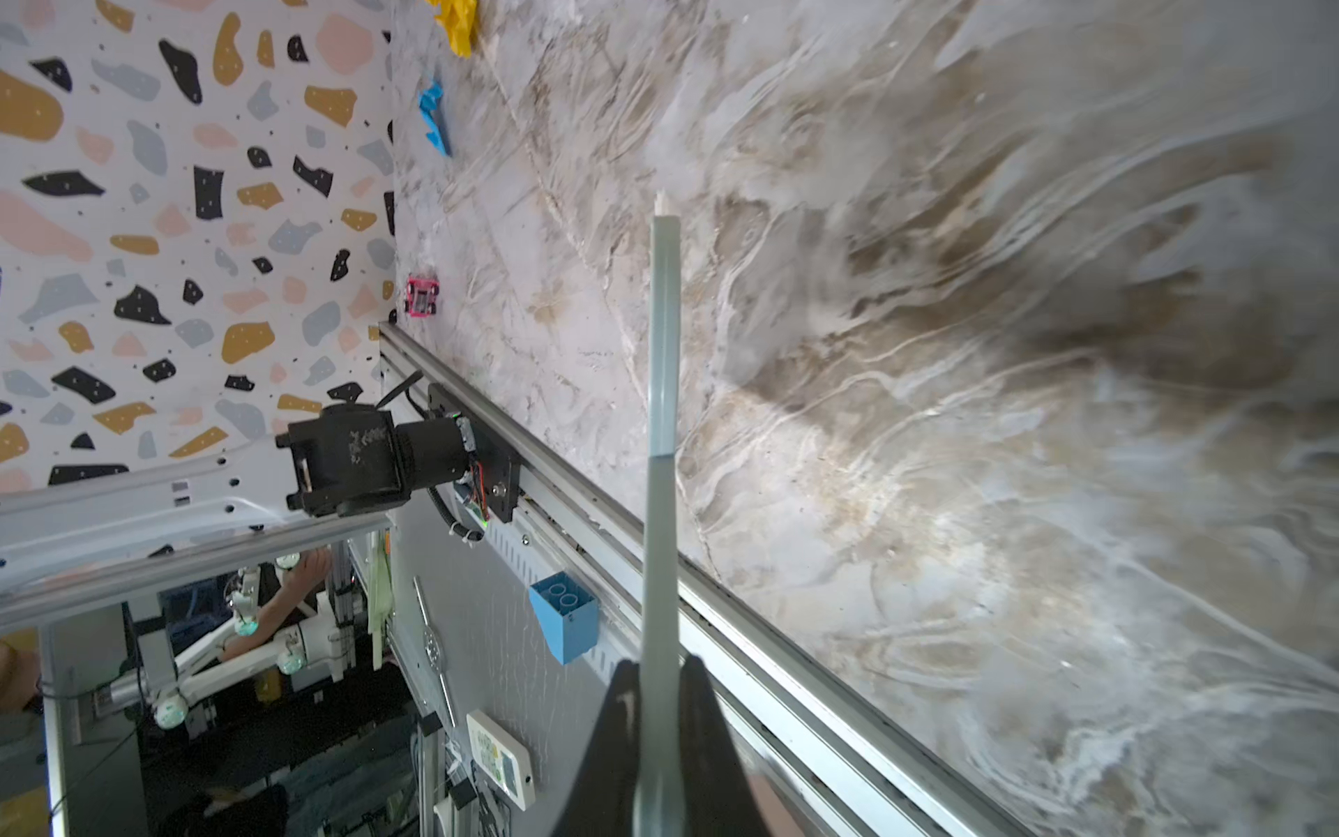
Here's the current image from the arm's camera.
the blue block seen at (x=565, y=605)_width (metres) ... 0.05
nearer the camera, the blue block seen at (x=565, y=605) or the blue scrap seen at (x=429, y=97) ... blue block
